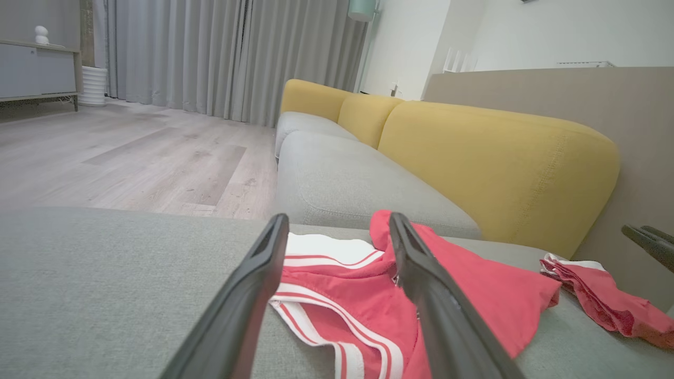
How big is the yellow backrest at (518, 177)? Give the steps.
True span ≈ 111.1 cm
Edge pixels: (378, 146), (607, 198)
Span in pixels = √((607 − 378)² + (198 − 146)²) = 235 px
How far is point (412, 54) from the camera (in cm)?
203.1
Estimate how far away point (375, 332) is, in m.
0.233
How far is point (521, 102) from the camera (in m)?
1.088
